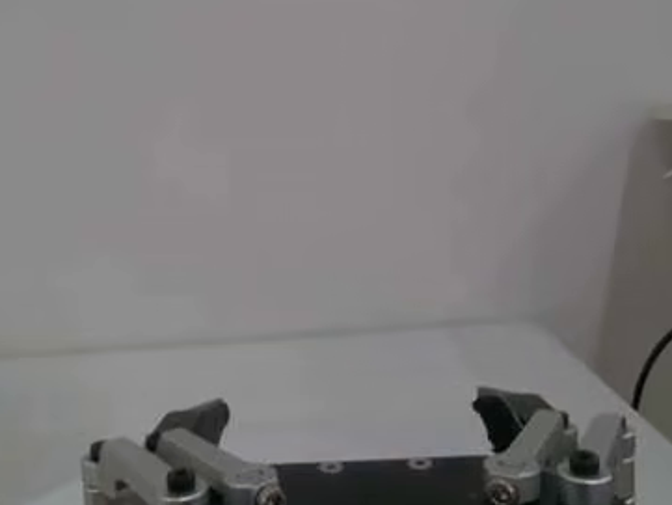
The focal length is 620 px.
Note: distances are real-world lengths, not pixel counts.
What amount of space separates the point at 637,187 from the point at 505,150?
14.4cm

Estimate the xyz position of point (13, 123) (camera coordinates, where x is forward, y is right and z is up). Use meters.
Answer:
(0.553, -0.294, 0.117)

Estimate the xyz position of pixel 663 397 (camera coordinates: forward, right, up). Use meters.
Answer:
(0.634, 0.338, -0.150)

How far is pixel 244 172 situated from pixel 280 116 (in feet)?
0.205

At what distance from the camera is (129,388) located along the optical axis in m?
0.532

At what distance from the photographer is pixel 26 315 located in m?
0.605

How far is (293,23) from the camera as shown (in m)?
0.554

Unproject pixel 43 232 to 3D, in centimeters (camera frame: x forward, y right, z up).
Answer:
(58.3, -28.2, 2.0)

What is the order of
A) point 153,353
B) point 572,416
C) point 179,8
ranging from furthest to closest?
1. point 153,353
2. point 179,8
3. point 572,416

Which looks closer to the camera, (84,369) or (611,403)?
(611,403)

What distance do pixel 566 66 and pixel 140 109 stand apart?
1.321 feet

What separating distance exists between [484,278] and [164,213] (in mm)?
332

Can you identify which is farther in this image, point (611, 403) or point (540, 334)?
point (540, 334)

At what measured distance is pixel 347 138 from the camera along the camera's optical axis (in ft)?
1.932

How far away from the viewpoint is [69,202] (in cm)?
57.7

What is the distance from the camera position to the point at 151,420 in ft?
1.565

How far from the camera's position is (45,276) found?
59.6 centimetres

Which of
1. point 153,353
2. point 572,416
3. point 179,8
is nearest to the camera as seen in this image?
point 572,416

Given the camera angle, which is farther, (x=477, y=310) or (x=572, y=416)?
(x=477, y=310)

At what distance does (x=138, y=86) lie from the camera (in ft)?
1.822

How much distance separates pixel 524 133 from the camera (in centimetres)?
60.5

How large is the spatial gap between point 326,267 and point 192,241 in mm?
136

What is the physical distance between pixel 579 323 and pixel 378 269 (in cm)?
23.2
